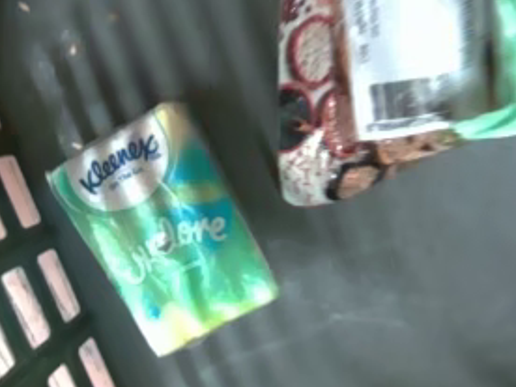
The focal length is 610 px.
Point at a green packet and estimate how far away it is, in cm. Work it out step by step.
Pixel: (141, 191)
Endpoints: (110, 135), (218, 326)
Apparent span = √((218 - 110)² + (326 - 135)²) = 219 px
Actual span ≈ 7.3 cm
Depth = focal length × actual span / apparent span = 610 × 7.3 / 219 = 20.3 cm
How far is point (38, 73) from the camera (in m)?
0.220
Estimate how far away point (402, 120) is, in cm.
18.2
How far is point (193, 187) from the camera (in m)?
0.197
